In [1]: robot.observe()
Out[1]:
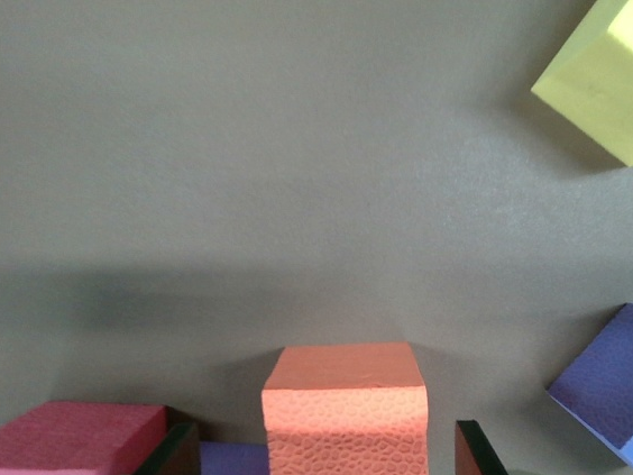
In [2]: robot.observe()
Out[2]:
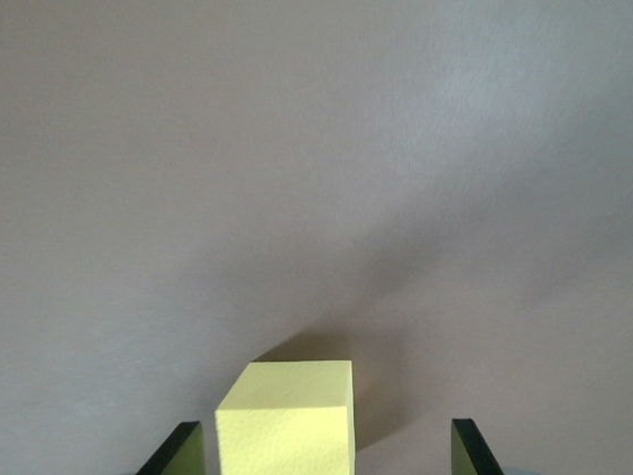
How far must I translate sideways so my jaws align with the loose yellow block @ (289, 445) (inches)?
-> left 0.8 inches
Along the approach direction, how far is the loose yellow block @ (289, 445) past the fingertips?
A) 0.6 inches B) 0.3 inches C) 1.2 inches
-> C
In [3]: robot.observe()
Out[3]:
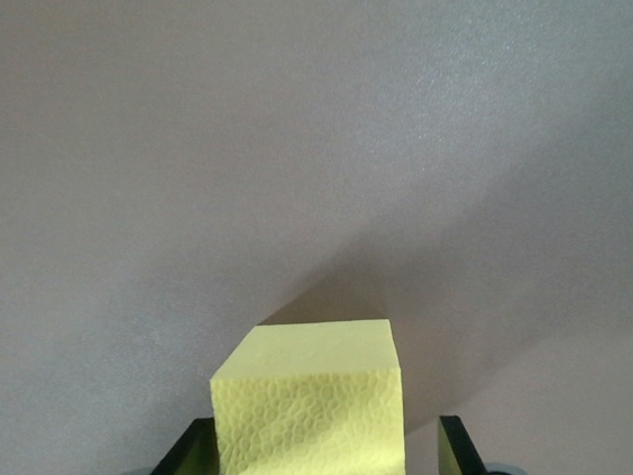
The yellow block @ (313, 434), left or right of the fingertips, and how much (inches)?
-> left 0.1 inches
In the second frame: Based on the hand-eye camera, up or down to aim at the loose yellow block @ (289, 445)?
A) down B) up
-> A
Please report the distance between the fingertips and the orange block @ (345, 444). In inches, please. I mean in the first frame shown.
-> 0.5 inches
